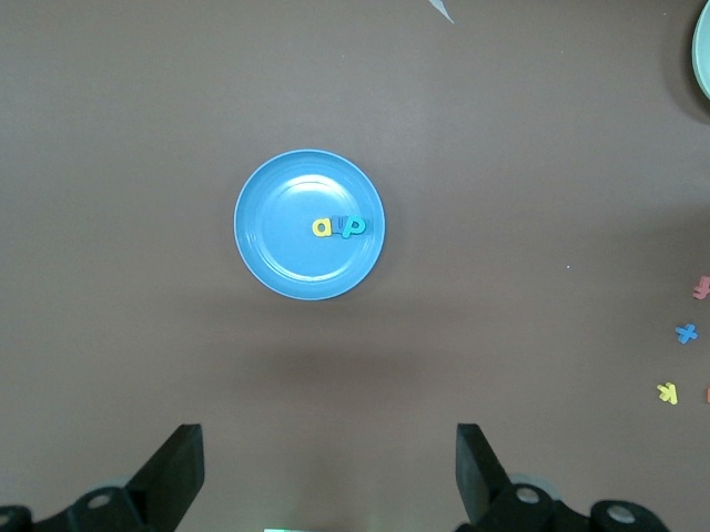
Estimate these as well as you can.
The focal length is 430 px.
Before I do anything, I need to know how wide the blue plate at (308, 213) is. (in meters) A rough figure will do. roughly 0.20 m
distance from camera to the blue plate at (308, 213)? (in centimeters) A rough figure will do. roughly 58 cm
